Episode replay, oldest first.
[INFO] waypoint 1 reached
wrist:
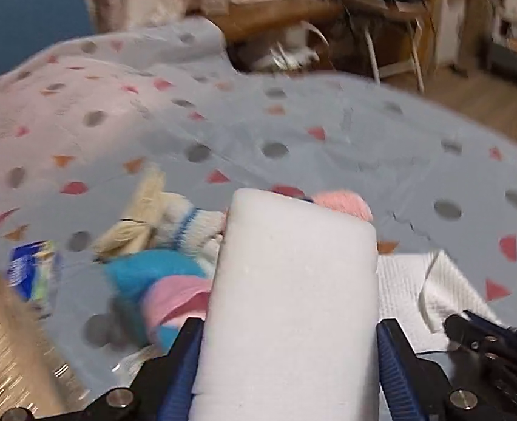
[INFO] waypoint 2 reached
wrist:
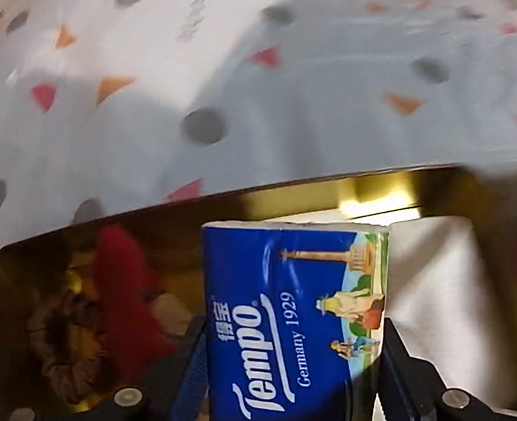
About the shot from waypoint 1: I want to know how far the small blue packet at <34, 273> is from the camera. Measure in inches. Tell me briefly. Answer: 11.8 inches, roughly.
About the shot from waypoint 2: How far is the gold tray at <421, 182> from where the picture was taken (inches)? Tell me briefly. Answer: Approximately 7.4 inches.
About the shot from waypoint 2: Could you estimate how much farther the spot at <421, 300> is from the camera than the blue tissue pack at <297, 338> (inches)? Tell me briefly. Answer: 2.8 inches.
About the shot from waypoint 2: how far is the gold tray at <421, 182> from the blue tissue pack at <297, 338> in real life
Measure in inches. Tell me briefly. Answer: Close to 5.3 inches.
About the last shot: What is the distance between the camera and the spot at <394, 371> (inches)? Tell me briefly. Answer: 3.2 inches.
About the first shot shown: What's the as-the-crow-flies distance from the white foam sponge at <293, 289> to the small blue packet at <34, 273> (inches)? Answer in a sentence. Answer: They're about 11.2 inches apart.
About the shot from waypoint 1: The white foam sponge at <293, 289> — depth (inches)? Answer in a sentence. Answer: It's about 4.8 inches away.
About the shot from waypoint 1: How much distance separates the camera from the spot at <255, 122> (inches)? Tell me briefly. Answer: Approximately 20.2 inches.
